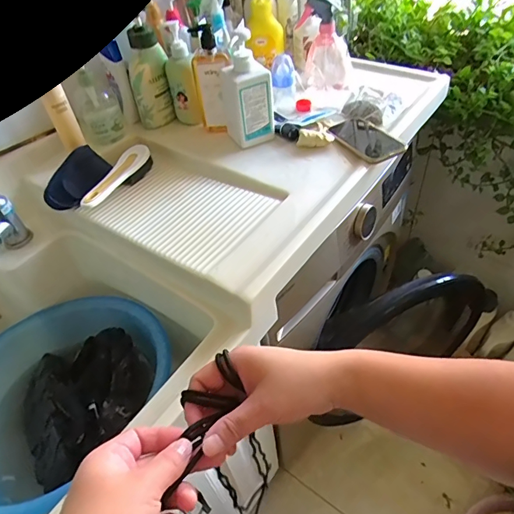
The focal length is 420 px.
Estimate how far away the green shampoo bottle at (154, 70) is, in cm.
82.6
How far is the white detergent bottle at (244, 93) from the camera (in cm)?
75.1
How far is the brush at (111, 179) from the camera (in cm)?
76.3
